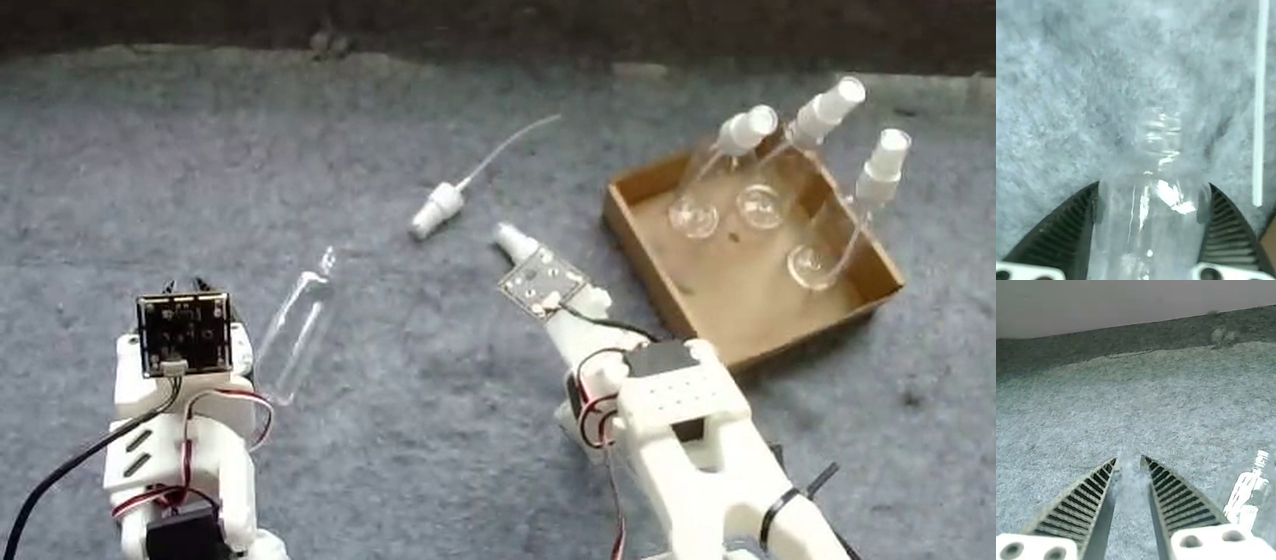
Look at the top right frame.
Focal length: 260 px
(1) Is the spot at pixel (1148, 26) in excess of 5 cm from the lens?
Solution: yes
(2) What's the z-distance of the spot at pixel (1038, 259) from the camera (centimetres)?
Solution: I'd say 7.8 cm.
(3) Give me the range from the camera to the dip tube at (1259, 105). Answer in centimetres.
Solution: Depth: 12.1 cm.
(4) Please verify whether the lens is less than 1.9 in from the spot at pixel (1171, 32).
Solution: no
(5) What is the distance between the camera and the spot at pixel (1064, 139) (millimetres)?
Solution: About 118 mm.
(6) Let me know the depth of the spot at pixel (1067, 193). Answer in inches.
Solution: About 4.9 in from the camera.
